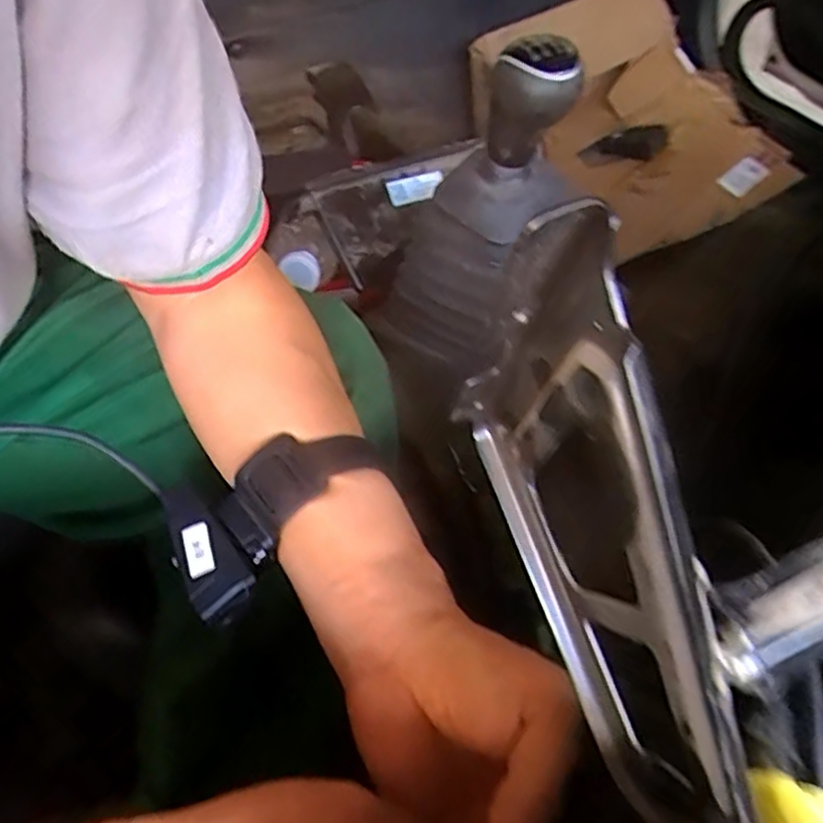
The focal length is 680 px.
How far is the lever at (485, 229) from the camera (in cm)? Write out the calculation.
Edges: (575, 46), (418, 355)
Physical size ≈ 23.3 cm
Apparent size = √((575 - 418)² + (355 - 46)²) = 347 px
Depth = focal length × physical size / apparent size = 680 × 23.3 / 347 = 45.7 cm
